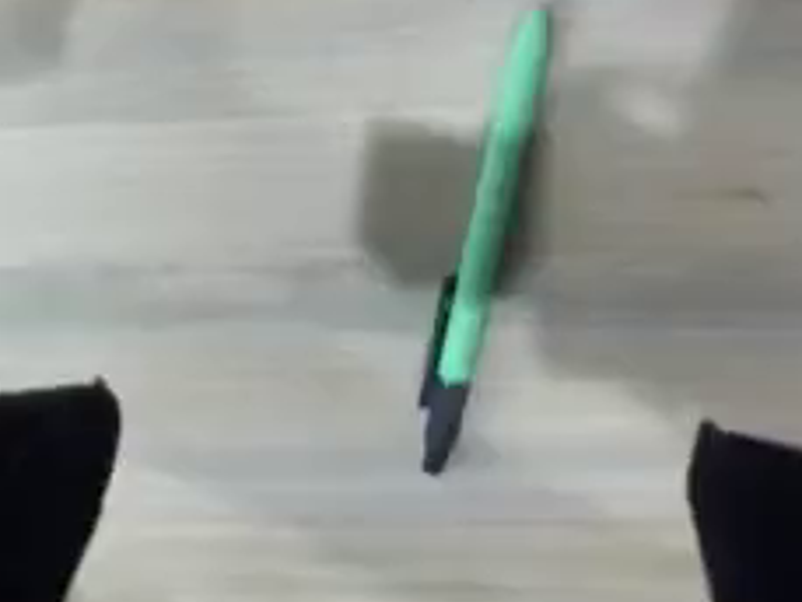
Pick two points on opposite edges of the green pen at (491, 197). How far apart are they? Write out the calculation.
Real size ≈ 14.5 cm
Endpoints: (424, 467), (539, 9)
Size in the image = sqrt((539 - 424)^2 + (467 - 9)^2) = 472 px
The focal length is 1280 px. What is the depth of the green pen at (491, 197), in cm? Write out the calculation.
Distance from the camera = focal length * real size / size in the image = 1280 * 14.5 / 472 = 39.3 cm
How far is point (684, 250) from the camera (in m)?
0.370
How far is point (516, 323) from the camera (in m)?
0.390
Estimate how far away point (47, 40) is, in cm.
39.1
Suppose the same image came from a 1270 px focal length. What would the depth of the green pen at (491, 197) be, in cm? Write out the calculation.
Distance from the camera = focal length * real size / size in the image = 1270 * 14.5 / 472 = 39.0 cm
